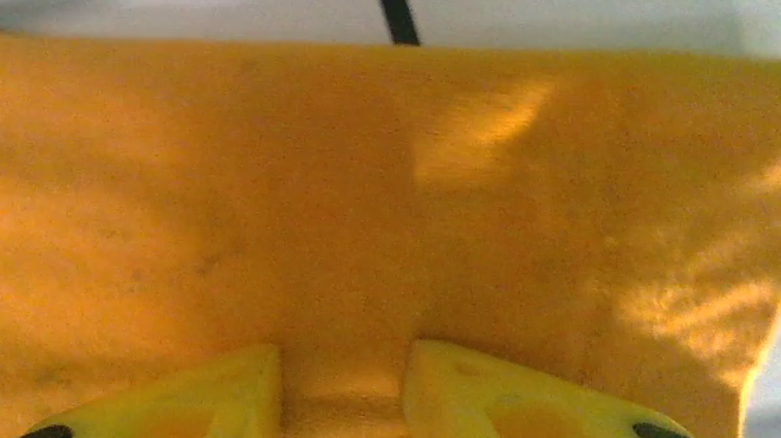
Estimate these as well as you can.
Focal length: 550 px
Looking through the camera, the cloth at x=240, y=190 is about 8.4 cm away.
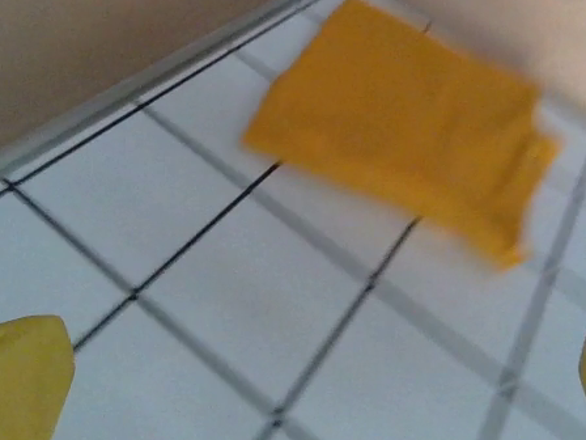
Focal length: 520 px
Looking through the camera, the orange t-shirt at x=400, y=121 is about 40.7 cm away.
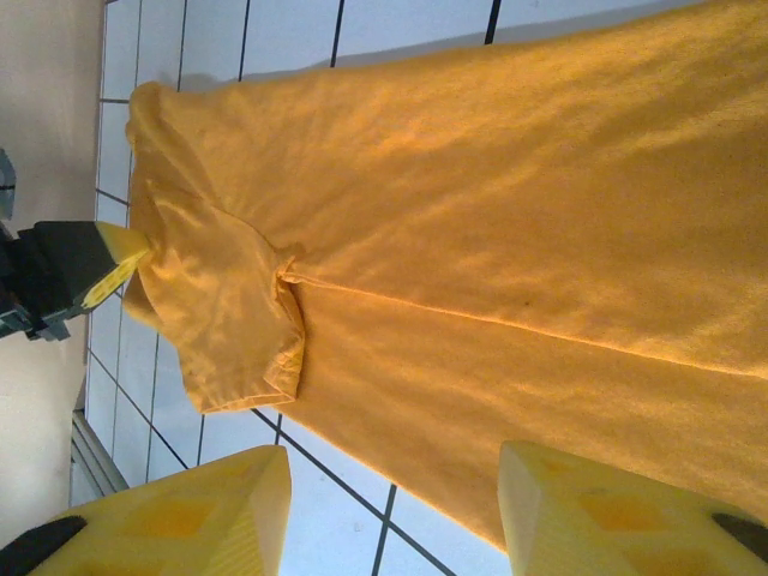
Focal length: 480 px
Looking through the camera, the t-shirt at x=516, y=240 is about 18.2 cm away.
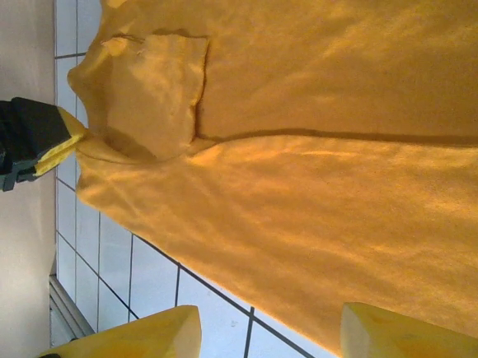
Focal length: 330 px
Looking through the camera, the t-shirt at x=330, y=123 is about 17.6 cm away.
